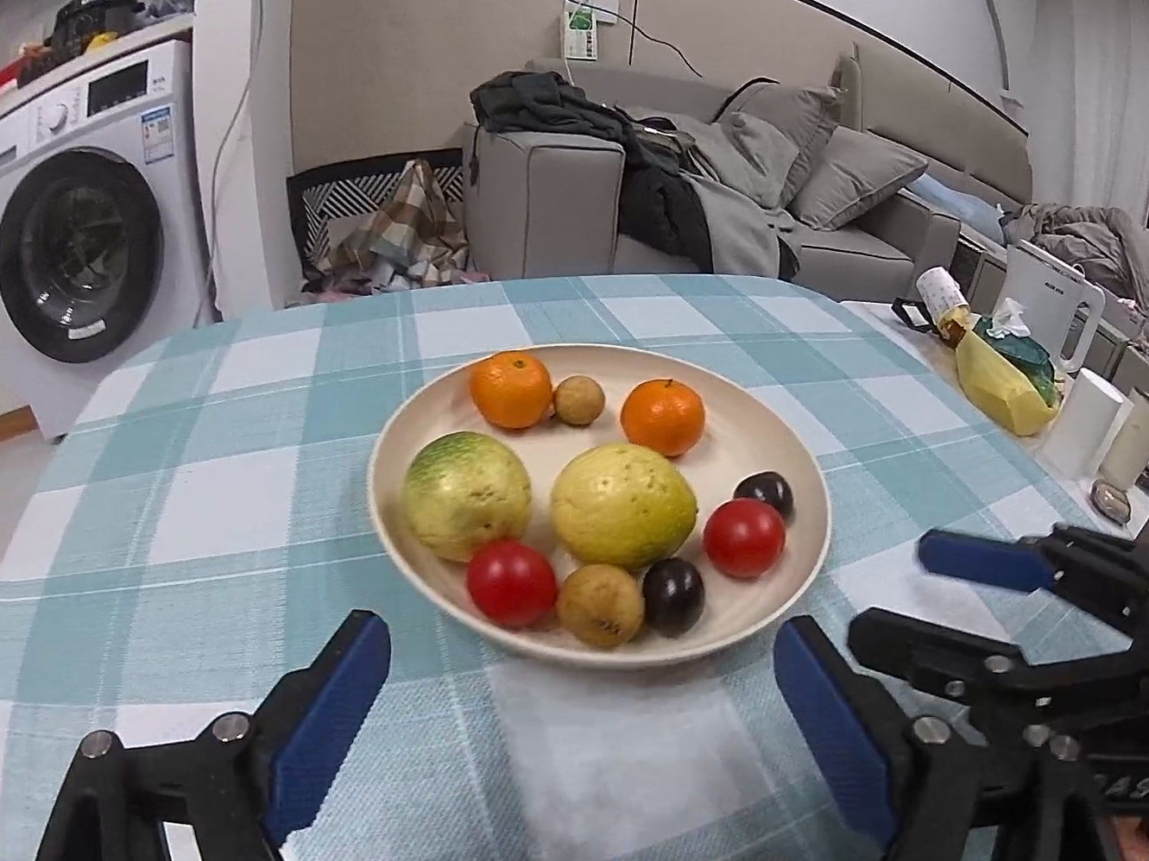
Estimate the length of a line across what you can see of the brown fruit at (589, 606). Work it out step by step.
Actual span ≈ 2.8 cm
Opposite edges: (556, 606), (644, 606)
Span in pixels = 644 - 556 = 88 px
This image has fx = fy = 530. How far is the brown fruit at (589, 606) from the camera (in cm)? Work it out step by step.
Distance = focal length * actual span / span in pixels = 530 * 2.8 / 88 = 16.9 cm
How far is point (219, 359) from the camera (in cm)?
31.7
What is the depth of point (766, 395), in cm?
32.7
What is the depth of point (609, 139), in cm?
83.8
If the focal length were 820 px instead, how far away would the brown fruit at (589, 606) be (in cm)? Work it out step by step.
Distance = focal length * actual span / span in pixels = 820 * 2.8 / 88 = 26.1 cm
